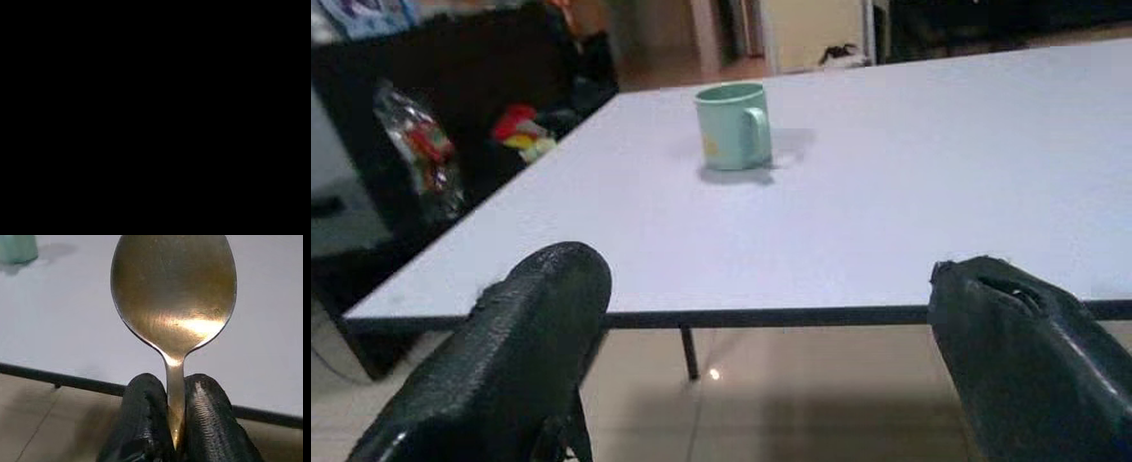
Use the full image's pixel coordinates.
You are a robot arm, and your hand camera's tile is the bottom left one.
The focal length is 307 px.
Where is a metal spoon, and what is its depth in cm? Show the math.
Location: (173, 278)
Edges: (137, 335), (235, 294)
Size in the image = √((235 − 137)² + (335 − 294)²) = 106 px
Physical size ≈ 3.9 cm
Depth = focal length × physical size / size in the image = 307 × 3.9 / 106 = 11.3 cm
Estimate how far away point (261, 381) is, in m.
0.271
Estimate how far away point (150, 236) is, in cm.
11.4
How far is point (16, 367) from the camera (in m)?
0.288
